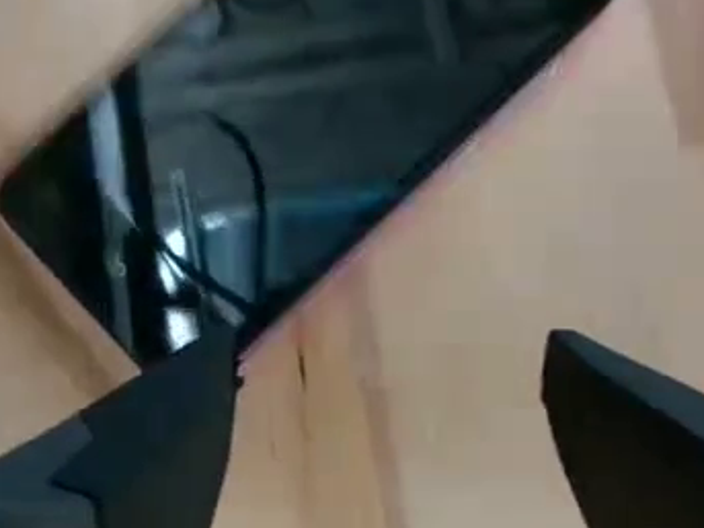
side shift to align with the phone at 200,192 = 0.045m left
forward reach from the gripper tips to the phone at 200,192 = 0.060m
